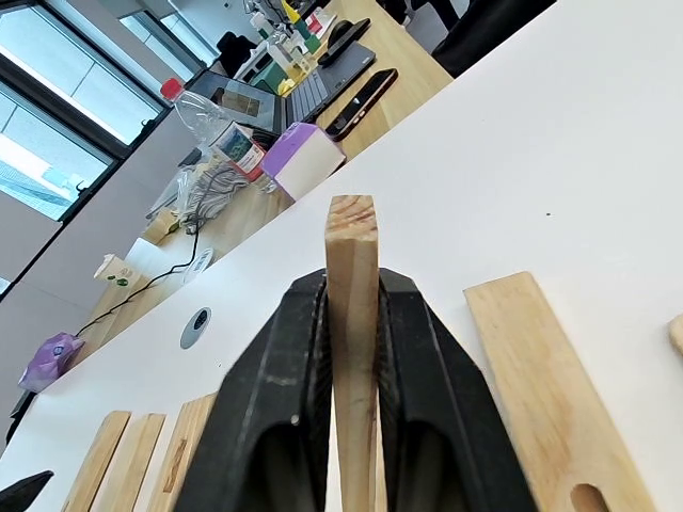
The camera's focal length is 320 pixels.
Tell me how far into the scene the wooden crossbar located at (352, 267) sits, measured from the camera.
[A] 0.075 meters [B] 0.121 meters

A

Measure how far the point at (356, 324) and the wooden crossbar located at (352, 267) are from each other.

0.015 meters

Give the depth of the point at (136, 413) relative to the camera.
[A] 0.413 meters [B] 0.197 meters

A

How far is the point at (620, 284) to the point at (637, 478)?
[A] 0.160 meters [B] 0.086 meters

B

